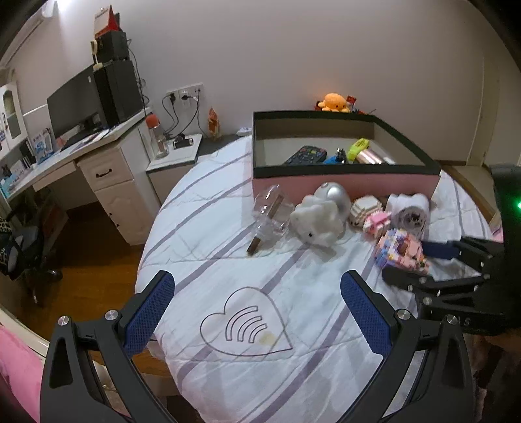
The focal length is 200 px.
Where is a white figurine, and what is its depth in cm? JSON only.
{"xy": [315, 219], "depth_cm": 17.2}
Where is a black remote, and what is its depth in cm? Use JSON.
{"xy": [310, 155], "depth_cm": 29.5}
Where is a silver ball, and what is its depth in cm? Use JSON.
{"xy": [333, 191], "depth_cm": 18.9}
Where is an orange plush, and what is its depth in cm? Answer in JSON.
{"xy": [333, 102], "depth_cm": 101.9}
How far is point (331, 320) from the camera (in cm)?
13.3
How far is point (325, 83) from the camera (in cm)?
109.5
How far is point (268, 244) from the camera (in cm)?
19.7
